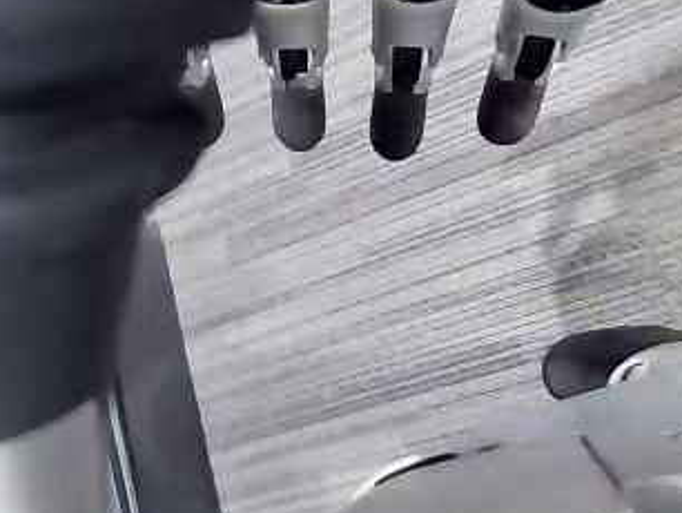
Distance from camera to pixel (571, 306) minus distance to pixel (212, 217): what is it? roughly -9.4 cm
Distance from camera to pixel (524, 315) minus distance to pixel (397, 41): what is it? roughly 42.2 cm
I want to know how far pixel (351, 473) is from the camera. roughly 60.6 cm
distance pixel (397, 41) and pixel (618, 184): roughly 45.8 cm
